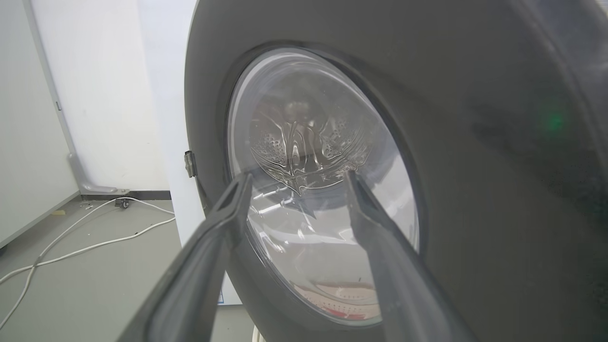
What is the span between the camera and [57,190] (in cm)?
94.1

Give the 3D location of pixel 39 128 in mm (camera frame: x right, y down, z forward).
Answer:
(-1011, -137, 851)

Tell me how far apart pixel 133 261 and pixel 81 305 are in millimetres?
178

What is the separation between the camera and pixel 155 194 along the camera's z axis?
44.54 inches

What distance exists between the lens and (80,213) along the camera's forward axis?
3.314ft

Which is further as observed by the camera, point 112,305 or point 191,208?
point 112,305

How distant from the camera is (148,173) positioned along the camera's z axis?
108.4cm

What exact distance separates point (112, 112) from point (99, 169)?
11.48 inches

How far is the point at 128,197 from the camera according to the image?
1104mm

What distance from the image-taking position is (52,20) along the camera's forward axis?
31.41 inches

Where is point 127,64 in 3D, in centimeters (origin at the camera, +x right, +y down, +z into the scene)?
(-68.0, -38.9, 88.9)

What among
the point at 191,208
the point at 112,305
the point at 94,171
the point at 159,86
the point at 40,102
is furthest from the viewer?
the point at 94,171

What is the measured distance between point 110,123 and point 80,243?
49.0 centimetres

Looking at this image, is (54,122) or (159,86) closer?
(159,86)

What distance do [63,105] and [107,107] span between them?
0.595 feet

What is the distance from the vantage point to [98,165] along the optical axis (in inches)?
41.10

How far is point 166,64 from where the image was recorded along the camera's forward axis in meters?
0.38

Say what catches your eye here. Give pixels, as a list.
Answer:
- door (475, 166)
